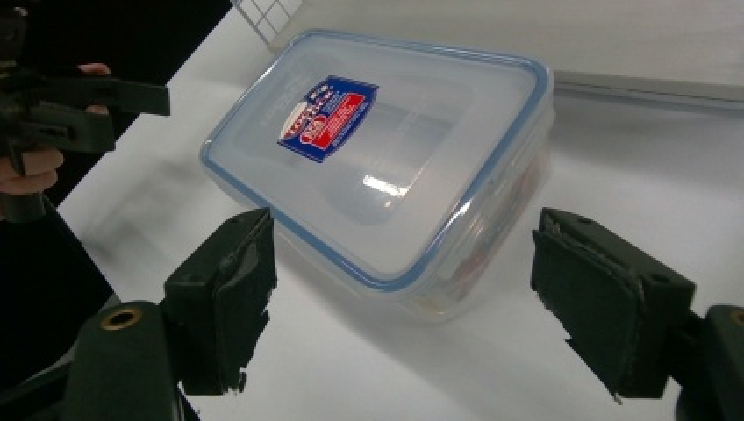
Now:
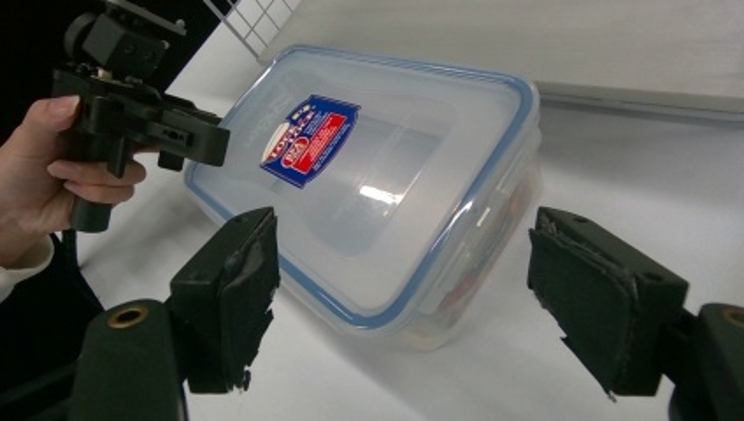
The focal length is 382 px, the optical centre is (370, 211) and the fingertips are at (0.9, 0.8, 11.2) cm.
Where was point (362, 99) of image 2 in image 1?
[380, 80]
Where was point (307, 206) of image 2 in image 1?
[326, 179]
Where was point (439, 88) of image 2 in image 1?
[456, 70]
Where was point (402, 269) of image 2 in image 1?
[419, 237]
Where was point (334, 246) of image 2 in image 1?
[352, 217]
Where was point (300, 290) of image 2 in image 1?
[318, 257]
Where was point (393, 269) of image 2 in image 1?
[411, 237]
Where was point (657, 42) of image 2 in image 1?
[664, 34]
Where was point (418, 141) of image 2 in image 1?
[435, 119]
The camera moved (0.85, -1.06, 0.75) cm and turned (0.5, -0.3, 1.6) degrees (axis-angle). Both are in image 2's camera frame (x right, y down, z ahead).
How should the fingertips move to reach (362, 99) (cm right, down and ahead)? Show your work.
In image 1: (380, 80)
Lens distortion: small
Corrected for the turn = (380, 80) rotated by (-0.5, 0.3, -1.6) degrees = (378, 83)
Parallax in x = 378 - 362 = 16 px
Pixels from centre = 378 - 370 = 8 px
Depth = (focal length * move right - pixels from centre * move ahead) / parallax = (382 * 0.85 - 8 * 0.75) / 16 = (324.7 - 6) / 16 = 318.7 / 16 = 19.9 cm
Right of the camera = (x - centre x) * depth / focal length = (362 - 370) * 19.9 / 382 = -0.4 cm
Down from the camera = (y - centre y) * depth / focal length = (99 - 211) * 19.9 / 382 = -5.8 cm
Offset = (right, down, depth) - fingertips = (-0.4, -5.8, 19.9) - (0.9, 0.8, 11.2) = (-1.3, -6.6, 8.7) cm
Is that point where the fingertips would close? no
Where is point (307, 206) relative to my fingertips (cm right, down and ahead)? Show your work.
In image 1: (326, 179)
Lens distortion: small
Corrected for the turn = (326, 179) rotated by (-0.5, 0.3, -1.6) degrees = (327, 184)
Parallax in y = 184 - 206 = -22 px
Pixels from centre = 184 - 211 = -27 px
Depth = (focal length * move down - pixels from centre * move ahead) / parallax = (382 * (-1.06) - (-27) * 0.75) / (-22) = (-404.92 - (-20.25)) / (-22) = -384.67 / (-22) = 17.5 cm
Right of the camera = (x - centre x) * depth / focal length = (307 - 370) * 17.5 / 382 = -2.9 cm
Down from the camera = (y - centre y) * depth / focal length = (206 - 211) * 17.5 / 382 = -0.2 cm
Offset = (right, down, depth) - fingertips = (-2.9, -0.2, 17.5) - (0.9, 0.8, 11.2) = (-3.8, -1.0, 6.3) cm
Is that point where the fingertips would close? no
